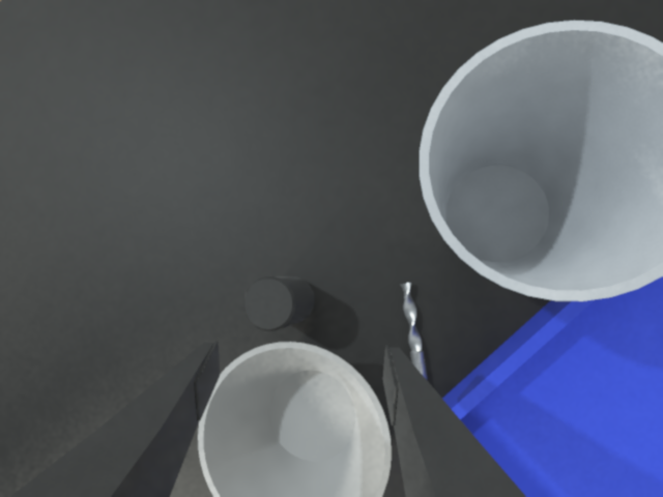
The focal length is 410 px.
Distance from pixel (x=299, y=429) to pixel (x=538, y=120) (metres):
0.198
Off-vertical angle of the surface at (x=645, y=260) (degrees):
7
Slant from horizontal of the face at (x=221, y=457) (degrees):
66
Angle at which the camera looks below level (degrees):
78
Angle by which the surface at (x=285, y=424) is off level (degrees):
0
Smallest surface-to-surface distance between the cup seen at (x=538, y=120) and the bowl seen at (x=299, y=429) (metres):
0.070
